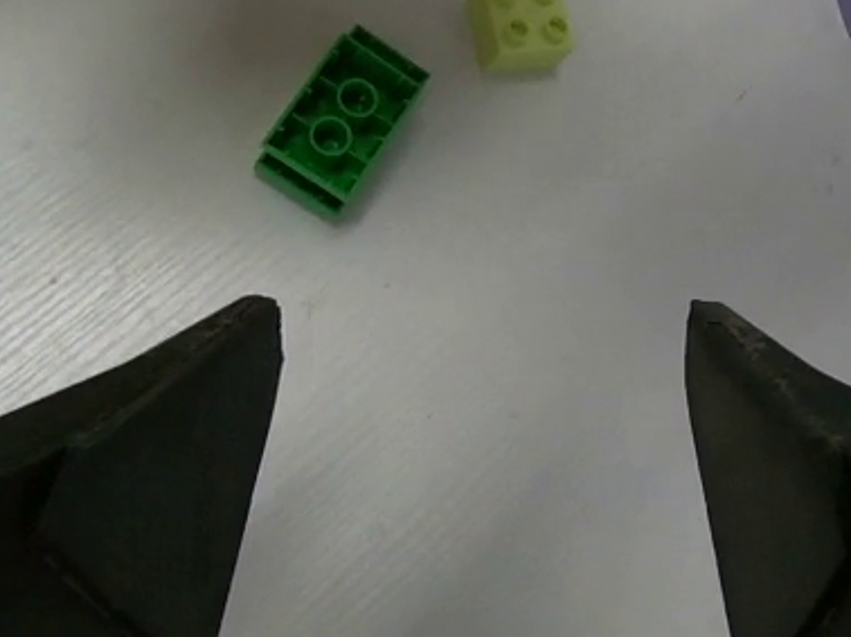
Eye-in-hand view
**Which has fewer pixel columns between it and the image's right edge: the lime-yellow lego at pixel (518, 19) or the dark green lego at pixel (329, 138)?**
the lime-yellow lego

**When the dark green lego at pixel (329, 138) and the lime-yellow lego at pixel (518, 19) are slid together sideways, which edge of the dark green lego at pixel (329, 138) makes contact, right or left?**
right

